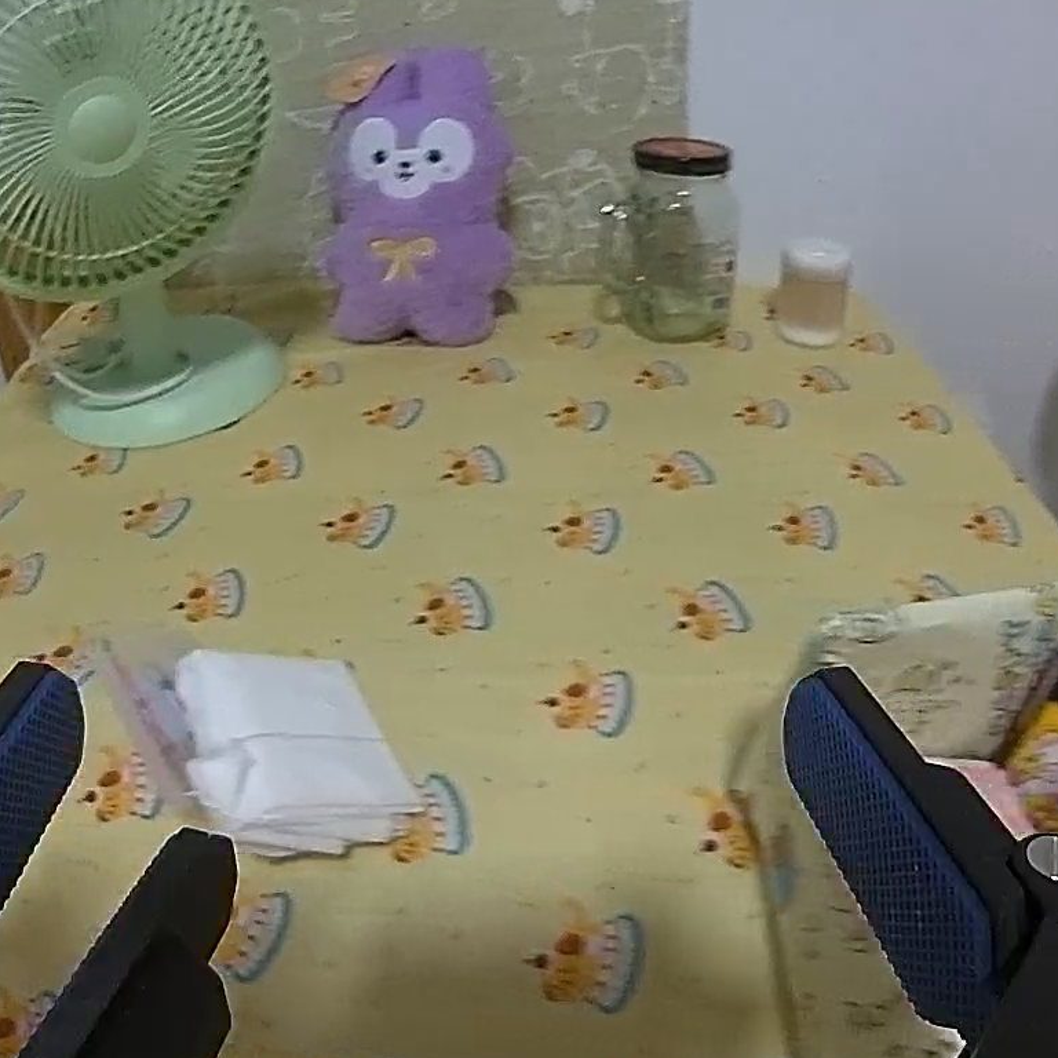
To protect a centred gripper from the green fan, on which side should a bumper pad go, left or right? -> left
A point further along the ray from the green fan past the purple plush toy lies on which side of the purple plush toy, left or right? -> right
If the purple plush toy and the green fan were towed in a line straight toward the camera, would the green fan be in front? -> yes
When adding a border on one side to centre the white cloth seen at x=296, y=772, which side gets the border, right or left? -> left
